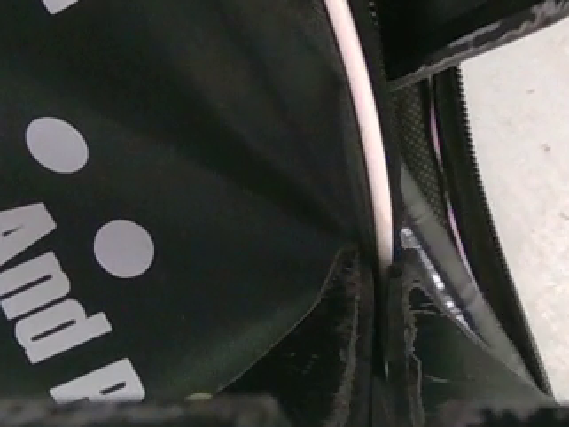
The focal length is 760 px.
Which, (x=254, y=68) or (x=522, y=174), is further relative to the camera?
(x=522, y=174)

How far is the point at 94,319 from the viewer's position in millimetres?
190

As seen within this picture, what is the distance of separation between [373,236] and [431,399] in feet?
0.167

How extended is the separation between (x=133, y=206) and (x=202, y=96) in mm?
31

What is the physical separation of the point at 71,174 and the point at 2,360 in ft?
0.178

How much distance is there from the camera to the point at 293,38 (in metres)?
0.144

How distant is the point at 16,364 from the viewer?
0.654 ft

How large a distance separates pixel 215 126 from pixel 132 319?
0.173ft

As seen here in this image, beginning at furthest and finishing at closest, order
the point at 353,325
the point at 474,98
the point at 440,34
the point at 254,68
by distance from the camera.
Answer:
the point at 474,98, the point at 254,68, the point at 440,34, the point at 353,325

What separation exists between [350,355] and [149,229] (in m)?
0.093

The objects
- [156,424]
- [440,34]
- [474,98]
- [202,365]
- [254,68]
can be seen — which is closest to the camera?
[156,424]

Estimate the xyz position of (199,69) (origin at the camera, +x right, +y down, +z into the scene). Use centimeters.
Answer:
(-1.7, -3.0, 16.1)

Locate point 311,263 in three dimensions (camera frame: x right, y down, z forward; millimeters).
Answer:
(6, 10, 161)

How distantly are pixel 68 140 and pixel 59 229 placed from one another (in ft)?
0.070

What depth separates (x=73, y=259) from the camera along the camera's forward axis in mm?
186

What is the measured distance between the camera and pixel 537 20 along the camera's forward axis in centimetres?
11.3

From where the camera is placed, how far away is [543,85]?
21.0 cm

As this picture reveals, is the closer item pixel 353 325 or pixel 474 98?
pixel 353 325

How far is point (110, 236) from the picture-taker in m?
0.181

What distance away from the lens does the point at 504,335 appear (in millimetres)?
218

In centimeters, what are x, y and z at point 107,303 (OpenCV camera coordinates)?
(-4.1, 2.1, 18.7)

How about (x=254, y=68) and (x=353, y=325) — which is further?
(x=254, y=68)

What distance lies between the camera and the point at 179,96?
166 millimetres
